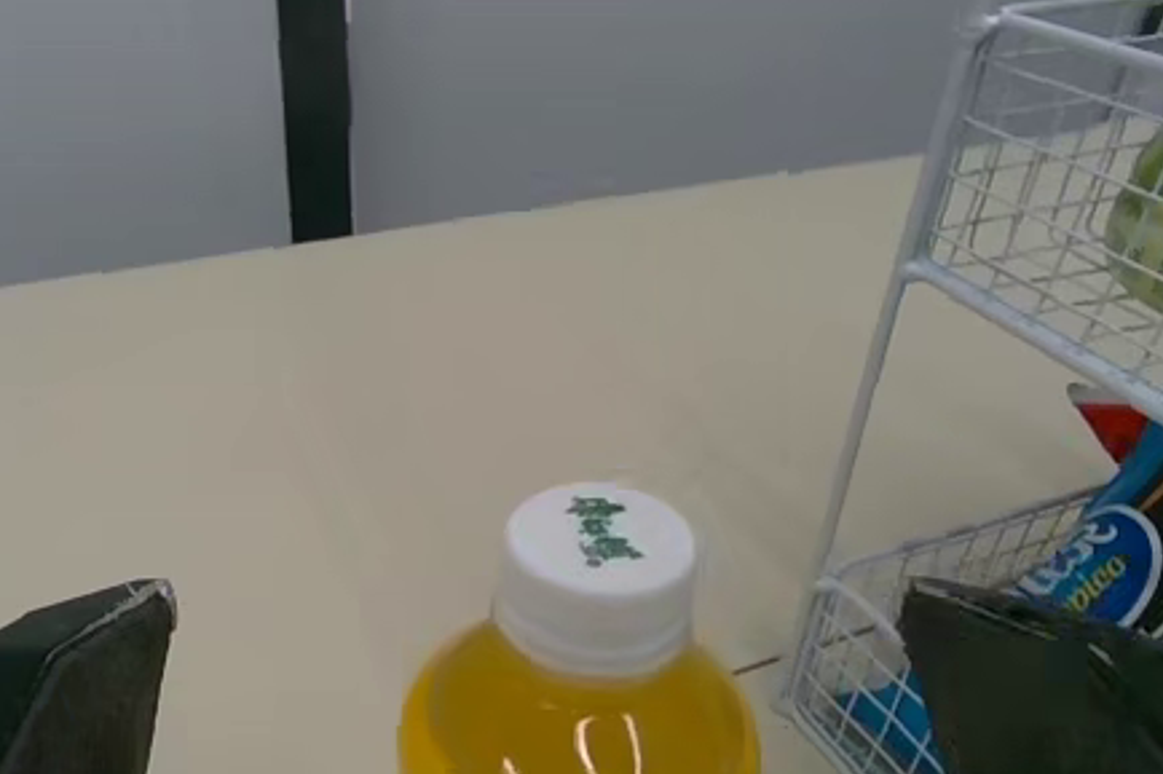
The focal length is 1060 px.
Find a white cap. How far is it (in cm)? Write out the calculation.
Location: (596, 577)
Edges: (502, 566), (693, 596)
Size in the image = sqrt((693 - 502)**2 + (596 - 566)**2) = 193 px
Actual size ~ 2.9 cm
Depth = focal length * actual size / size in the image = 1060 * 2.9 / 193 = 15.9 cm
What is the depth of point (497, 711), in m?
0.17
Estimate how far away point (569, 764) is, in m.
0.17
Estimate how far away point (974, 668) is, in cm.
9.0
